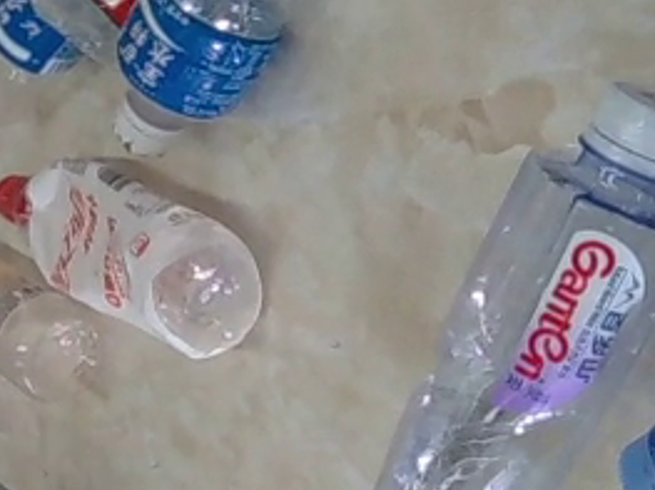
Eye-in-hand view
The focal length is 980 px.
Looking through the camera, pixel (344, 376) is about 0.427 m away.
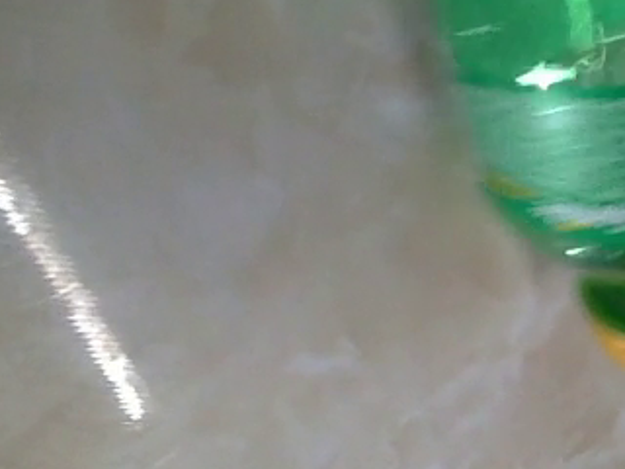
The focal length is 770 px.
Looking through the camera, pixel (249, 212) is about 0.149 m away.
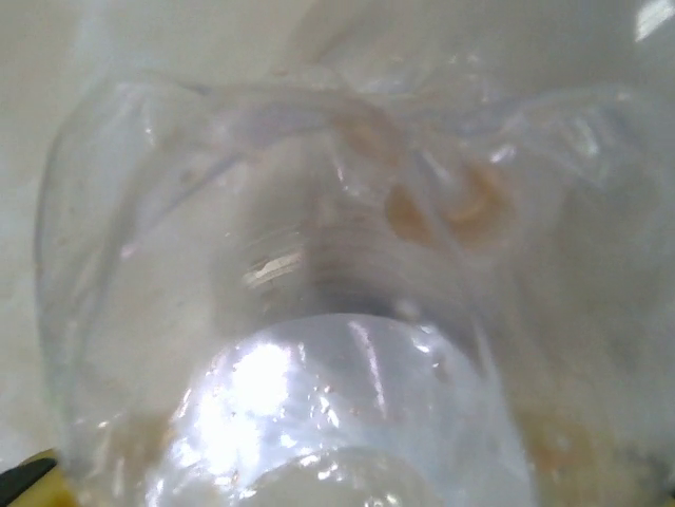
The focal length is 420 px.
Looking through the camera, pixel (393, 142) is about 0.076 m away.
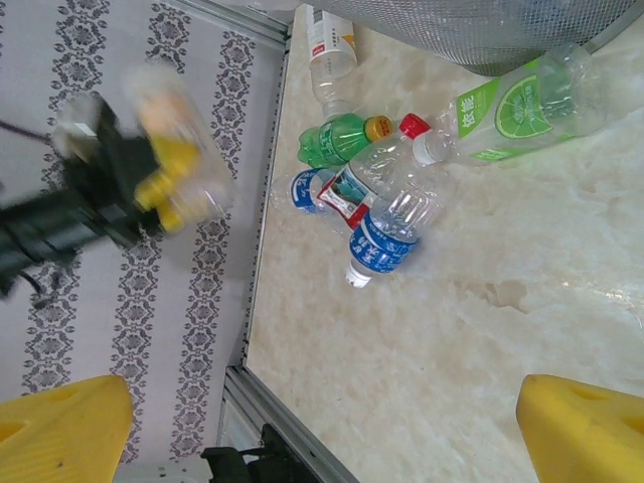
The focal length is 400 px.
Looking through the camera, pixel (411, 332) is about 0.444 m away.
